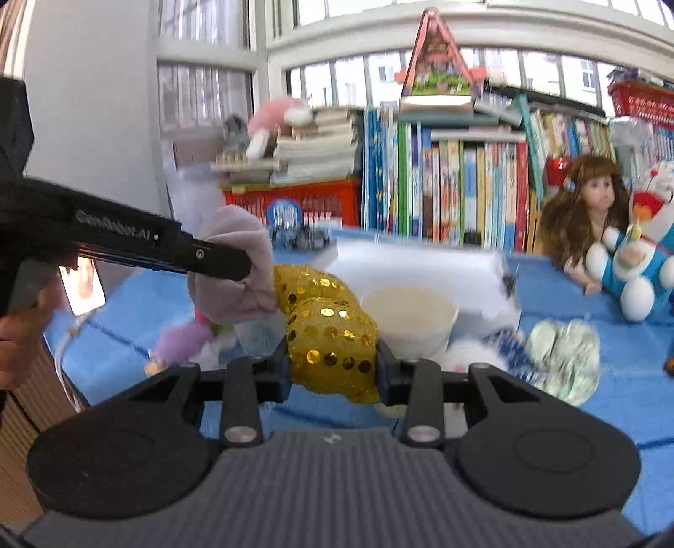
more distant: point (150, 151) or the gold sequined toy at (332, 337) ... point (150, 151)
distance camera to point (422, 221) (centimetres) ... 66.9
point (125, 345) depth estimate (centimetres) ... 34.4
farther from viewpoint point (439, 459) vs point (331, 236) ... point (331, 236)
